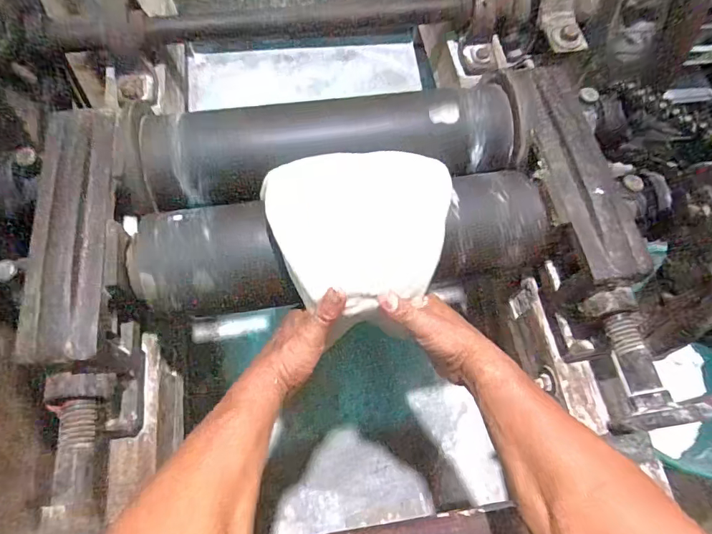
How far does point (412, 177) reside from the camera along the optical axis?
0.456m

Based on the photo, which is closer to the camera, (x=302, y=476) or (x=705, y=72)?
(x=302, y=476)

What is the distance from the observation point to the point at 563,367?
0.523m

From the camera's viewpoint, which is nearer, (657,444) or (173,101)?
(173,101)

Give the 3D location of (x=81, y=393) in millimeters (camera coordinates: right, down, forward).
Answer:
(-241, 111, 399)

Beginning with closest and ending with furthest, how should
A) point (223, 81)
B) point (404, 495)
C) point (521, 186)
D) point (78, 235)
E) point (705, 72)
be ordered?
1. point (78, 235)
2. point (521, 186)
3. point (404, 495)
4. point (223, 81)
5. point (705, 72)

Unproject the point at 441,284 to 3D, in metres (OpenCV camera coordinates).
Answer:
(0.167, 0.034, 0.886)

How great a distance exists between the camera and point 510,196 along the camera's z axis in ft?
1.532

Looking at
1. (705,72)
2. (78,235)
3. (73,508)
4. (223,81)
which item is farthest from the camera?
(705,72)

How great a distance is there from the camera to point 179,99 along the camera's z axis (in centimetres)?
74.8

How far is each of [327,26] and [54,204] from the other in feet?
2.132

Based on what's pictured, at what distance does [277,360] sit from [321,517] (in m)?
0.500

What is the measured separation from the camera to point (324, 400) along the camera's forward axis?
0.814 metres

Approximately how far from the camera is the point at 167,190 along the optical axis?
19.15 inches

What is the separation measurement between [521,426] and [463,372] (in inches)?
2.95

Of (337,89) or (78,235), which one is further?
(337,89)

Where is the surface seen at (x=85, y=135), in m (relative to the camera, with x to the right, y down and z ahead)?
(-0.284, -0.138, 0.477)

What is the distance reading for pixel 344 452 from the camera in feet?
2.651

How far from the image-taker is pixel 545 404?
0.395 meters

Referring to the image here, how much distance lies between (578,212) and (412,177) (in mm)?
176

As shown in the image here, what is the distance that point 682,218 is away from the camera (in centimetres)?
45.1

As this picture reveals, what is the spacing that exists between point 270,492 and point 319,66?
2.730ft

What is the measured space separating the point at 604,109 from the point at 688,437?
2.898ft
